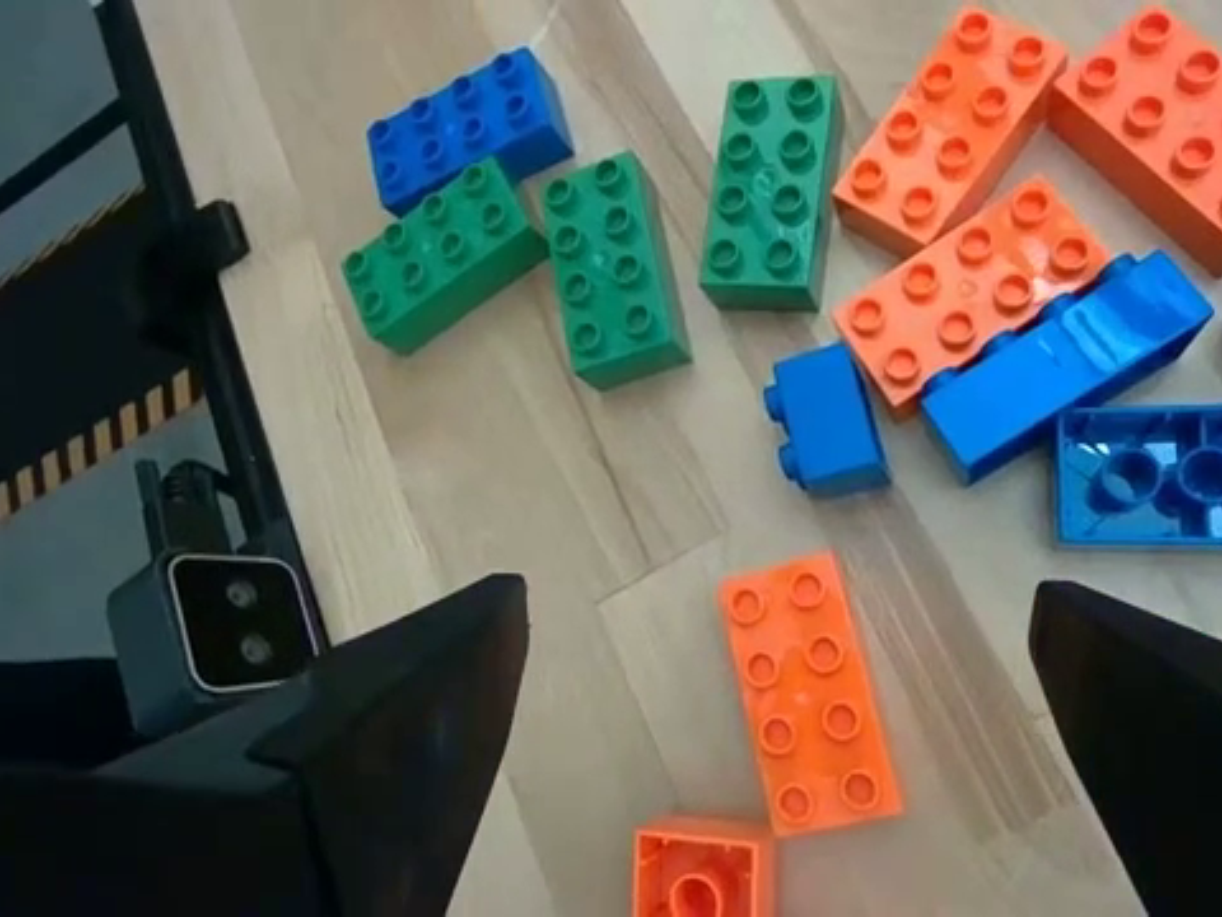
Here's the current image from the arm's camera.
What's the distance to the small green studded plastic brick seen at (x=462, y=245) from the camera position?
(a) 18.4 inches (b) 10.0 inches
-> b
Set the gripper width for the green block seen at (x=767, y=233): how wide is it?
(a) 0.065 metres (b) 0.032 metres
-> b
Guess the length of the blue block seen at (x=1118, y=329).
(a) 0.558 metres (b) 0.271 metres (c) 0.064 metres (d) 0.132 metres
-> c
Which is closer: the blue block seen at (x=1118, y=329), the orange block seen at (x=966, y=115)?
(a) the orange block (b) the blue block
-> b
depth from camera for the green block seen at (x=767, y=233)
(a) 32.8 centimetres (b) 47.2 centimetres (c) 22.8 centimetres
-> c
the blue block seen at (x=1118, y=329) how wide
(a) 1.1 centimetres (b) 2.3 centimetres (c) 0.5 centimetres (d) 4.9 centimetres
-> b
